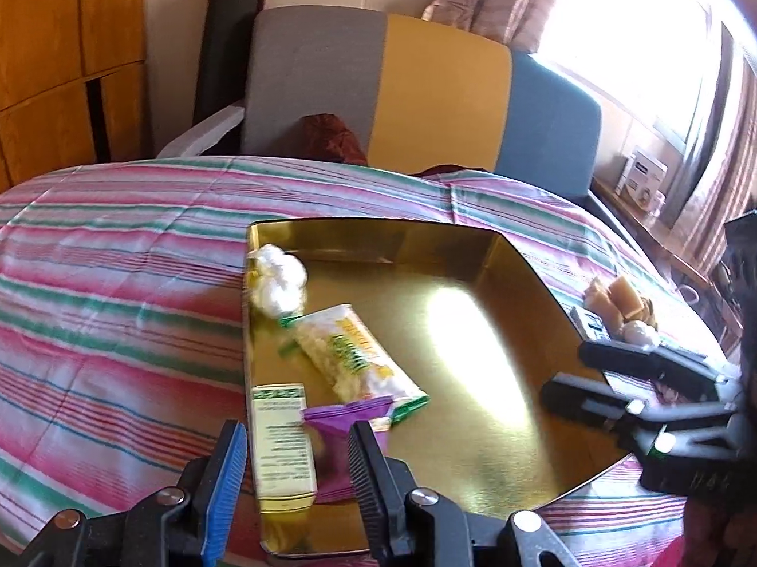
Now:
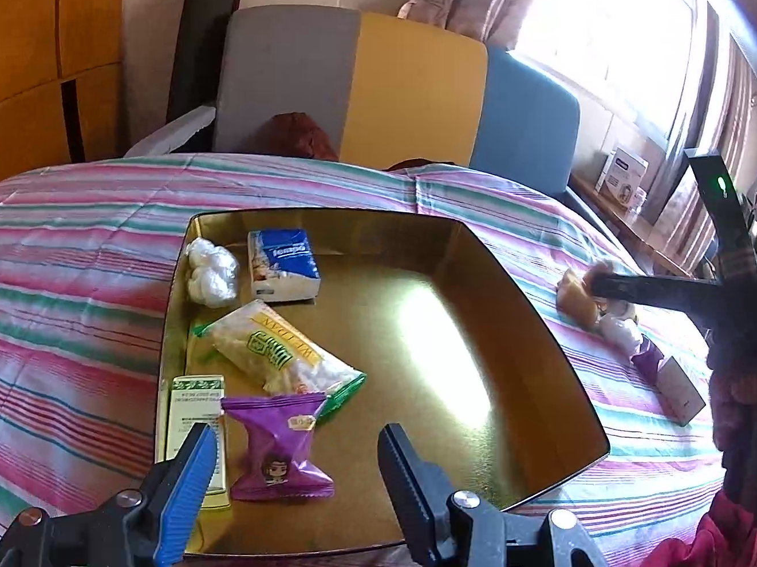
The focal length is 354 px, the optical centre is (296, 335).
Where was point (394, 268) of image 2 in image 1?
[438, 276]
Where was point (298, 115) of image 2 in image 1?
[327, 117]
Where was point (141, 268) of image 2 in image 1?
[195, 273]
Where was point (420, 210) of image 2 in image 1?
[457, 218]
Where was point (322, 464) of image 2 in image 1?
hidden
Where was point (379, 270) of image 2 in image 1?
[425, 279]
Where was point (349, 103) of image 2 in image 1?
[377, 106]
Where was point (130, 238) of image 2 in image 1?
[179, 241]
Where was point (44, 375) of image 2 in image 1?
[103, 380]
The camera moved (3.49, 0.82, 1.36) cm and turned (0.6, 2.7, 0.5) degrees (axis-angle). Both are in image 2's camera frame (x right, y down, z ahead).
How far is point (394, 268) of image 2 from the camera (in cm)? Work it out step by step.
Same point in image 1: (438, 276)
Lens distortion: too large to triangulate
Depth by eye ≈ 34.5 cm
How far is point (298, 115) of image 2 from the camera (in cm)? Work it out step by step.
Same point in image 1: (327, 117)
Lens distortion: too large to triangulate
Depth by eye ≈ 83.6 cm
